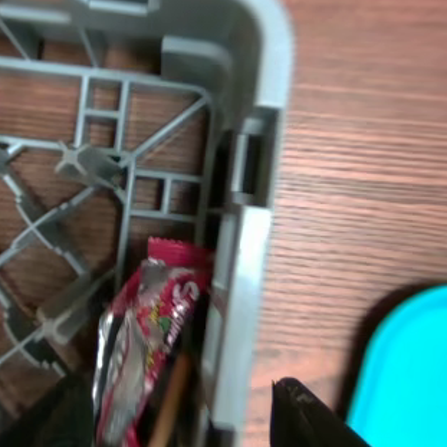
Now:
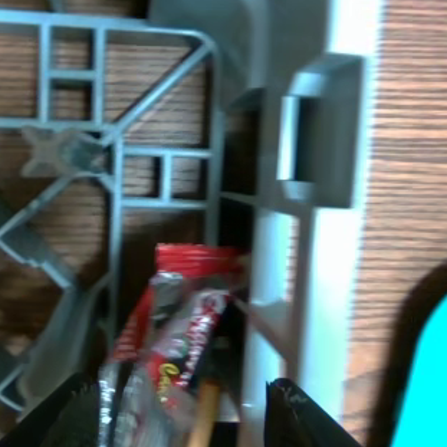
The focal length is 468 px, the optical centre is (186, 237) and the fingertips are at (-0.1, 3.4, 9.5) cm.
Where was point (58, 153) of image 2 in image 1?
[84, 160]
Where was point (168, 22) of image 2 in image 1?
[176, 78]
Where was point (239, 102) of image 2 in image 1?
[221, 141]
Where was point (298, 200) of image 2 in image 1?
[238, 204]
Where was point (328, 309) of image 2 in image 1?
[247, 282]
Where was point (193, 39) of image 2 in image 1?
[195, 93]
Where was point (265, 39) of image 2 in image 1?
[233, 94]
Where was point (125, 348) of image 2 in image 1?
[119, 305]
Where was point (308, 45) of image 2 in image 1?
[249, 98]
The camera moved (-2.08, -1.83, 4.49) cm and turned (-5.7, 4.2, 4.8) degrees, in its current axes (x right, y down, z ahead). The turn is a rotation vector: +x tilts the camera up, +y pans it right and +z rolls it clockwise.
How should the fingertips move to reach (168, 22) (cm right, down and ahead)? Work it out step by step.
In image 1: (176, 78)
Lens distortion: small
Without the rotation = (176, 78) rotated by (5.7, -4.2, -4.8) degrees = (125, 26)
Parallax in x = 125 - 168 = -43 px
Pixels from centre = 125 - 186 = -61 px
Depth = (focal length · move right - pixels from centre · move ahead) / parallax = (468 · (-2.08) - (-61) · 4.49) / (-43) = (-973.44 - (-273.89)) / (-43) = -699.55 / (-43) = 16.3 cm
Right of the camera = (x - centre x) · depth / focal length = (168 - 186) · 16.3 / 468 = -0.6 cm
Down from the camera = (y - centre y) · depth / focal length = (22 - 237) · 16.3 / 468 = -7.5 cm
From the fingertips = (right, down, depth) - fingertips = (-0.6, -7.5, 16.3) - (-0.1, 3.4, 9.5) = (-0.5, -10.9, 6.8) cm
Between the fingers? no
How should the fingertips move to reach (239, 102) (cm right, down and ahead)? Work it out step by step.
In image 1: (221, 141)
Lens distortion: small
Without the rotation = (221, 141) rotated by (5.7, -4.2, -4.8) degrees = (177, 90)
Parallax in x = 177 - 239 = -62 px
Pixels from centre = 177 - 186 = -9 px
Depth = (focal length · move right - pixels from centre · move ahead) / parallax = (468 · (-2.08) - (-9) · 4.49) / (-62) = (-973.44 - (-40.41)) / (-62) = -933.03 / (-62) = 15.0 cm
Right of the camera = (x - centre x) · depth / focal length = (239 - 186) · 15.0 / 468 = 1.7 cm
Down from the camera = (y - centre y) · depth / focal length = (102 - 237) · 15.0 / 468 = -4.3 cm
From the fingertips = (right, down, depth) - fingertips = (1.7, -4.3, 15.0) - (-0.1, 3.4, 9.5) = (1.8, -7.7, 5.5) cm
Between the fingers? no
